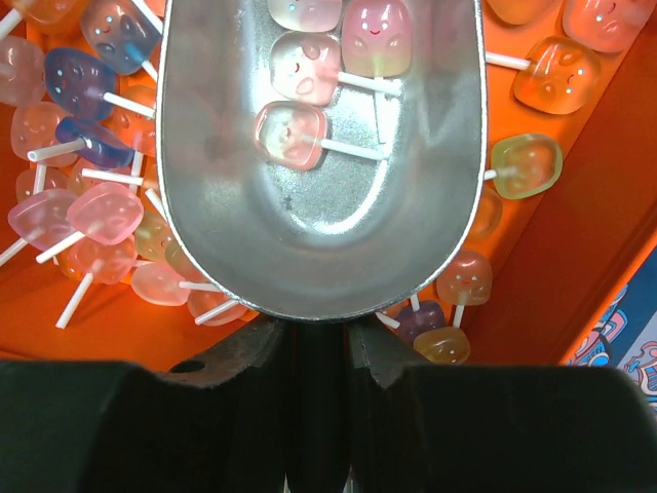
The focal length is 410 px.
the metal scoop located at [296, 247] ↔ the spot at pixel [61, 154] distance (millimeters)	79
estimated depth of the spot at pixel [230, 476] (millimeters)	64
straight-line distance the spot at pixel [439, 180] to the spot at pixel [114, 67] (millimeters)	102
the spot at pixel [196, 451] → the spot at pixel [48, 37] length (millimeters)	133
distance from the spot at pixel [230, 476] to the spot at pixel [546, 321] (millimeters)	96
